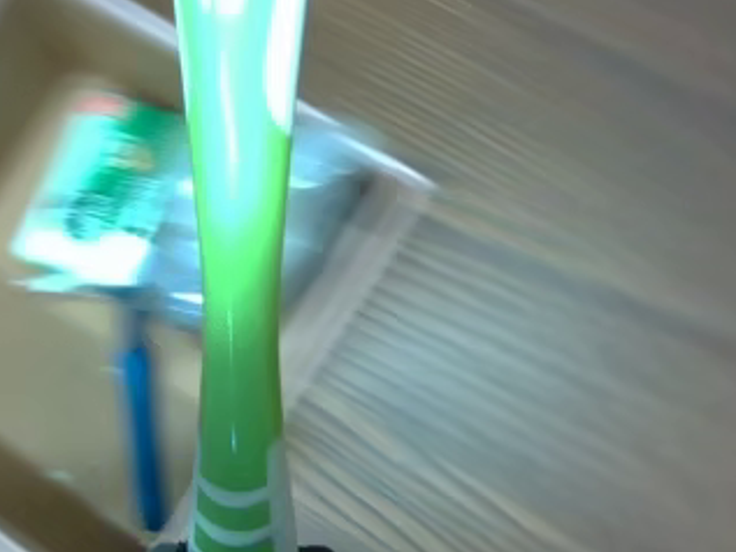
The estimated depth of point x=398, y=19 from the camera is 15.6 inches.
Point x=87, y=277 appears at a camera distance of 13.5 inches.
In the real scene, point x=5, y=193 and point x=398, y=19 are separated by 8.6 inches, point to point.
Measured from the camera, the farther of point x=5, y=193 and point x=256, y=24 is point x=5, y=193.
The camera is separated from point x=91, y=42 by 13.3 inches.
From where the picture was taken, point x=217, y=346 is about 3.0 inches away.
